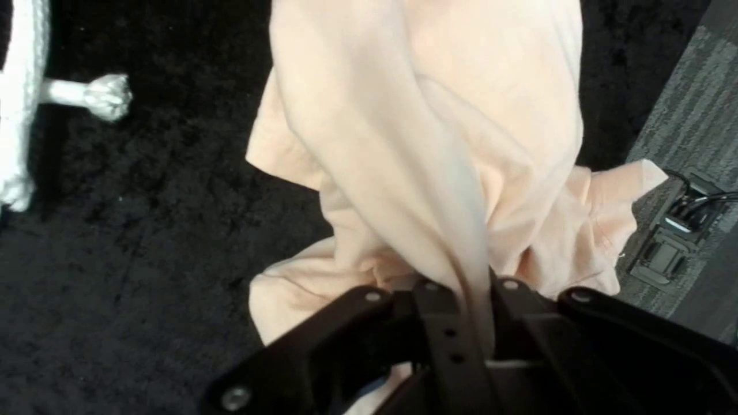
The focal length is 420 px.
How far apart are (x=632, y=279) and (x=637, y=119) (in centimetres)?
128.2

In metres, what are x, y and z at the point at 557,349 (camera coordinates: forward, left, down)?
(0.092, -0.040, 0.030)

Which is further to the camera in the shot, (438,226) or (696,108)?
(696,108)

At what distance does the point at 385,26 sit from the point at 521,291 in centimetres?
9.0

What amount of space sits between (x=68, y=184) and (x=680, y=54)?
1.046 feet

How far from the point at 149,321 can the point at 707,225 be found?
4.885 feet

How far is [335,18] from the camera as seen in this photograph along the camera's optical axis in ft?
0.427

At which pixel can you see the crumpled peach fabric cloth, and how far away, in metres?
[426,155], 0.131 metres

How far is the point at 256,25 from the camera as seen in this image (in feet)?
0.674

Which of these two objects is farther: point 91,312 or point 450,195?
point 91,312

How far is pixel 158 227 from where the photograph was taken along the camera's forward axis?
0.225m

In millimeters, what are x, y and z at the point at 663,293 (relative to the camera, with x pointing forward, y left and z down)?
(1296, -897, 255)

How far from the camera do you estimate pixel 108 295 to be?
0.762 ft

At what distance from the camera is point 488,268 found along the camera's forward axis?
0.463 feet

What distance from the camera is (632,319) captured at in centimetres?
11.0

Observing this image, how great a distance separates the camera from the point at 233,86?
21.1 cm

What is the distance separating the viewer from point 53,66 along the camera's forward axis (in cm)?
20.4

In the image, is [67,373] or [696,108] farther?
[696,108]
